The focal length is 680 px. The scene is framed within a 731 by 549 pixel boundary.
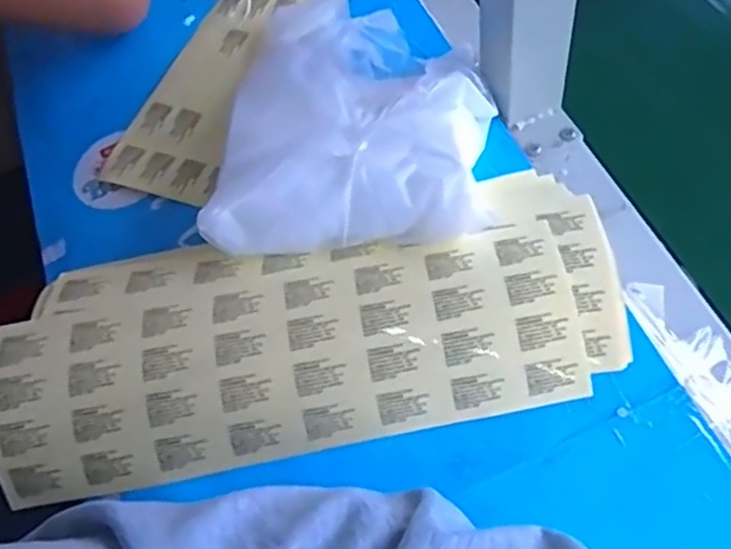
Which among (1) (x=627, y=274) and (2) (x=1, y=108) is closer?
(1) (x=627, y=274)

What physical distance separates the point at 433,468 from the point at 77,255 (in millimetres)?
246

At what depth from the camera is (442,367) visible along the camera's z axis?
332 millimetres

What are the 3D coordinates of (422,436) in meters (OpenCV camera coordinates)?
(0.029, 0.080, 0.335)

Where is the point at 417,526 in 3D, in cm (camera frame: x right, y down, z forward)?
(2.0, 9.1, 24.7)

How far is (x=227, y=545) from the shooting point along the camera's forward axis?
23.7 cm

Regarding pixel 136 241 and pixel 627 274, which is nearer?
pixel 627 274

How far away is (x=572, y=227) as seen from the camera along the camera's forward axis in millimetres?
350

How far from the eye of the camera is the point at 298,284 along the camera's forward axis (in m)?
0.358

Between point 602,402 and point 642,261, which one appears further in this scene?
point 642,261

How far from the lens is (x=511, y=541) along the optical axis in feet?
0.846

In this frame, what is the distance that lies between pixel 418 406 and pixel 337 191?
0.118m

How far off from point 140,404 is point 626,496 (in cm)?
23.8

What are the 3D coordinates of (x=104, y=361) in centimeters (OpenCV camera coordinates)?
(-13.0, 4.3, 35.1)

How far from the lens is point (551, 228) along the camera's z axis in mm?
353

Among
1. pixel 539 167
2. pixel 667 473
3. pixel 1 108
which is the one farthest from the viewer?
pixel 1 108

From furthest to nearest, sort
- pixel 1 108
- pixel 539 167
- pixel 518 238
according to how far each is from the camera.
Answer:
pixel 1 108 > pixel 539 167 > pixel 518 238

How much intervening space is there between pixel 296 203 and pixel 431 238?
2.87 inches

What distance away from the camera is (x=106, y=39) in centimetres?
49.5

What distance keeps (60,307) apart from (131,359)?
2.35 inches

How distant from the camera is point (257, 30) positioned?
0.484 meters

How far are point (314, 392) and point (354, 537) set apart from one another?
0.099 meters

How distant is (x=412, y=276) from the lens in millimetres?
348
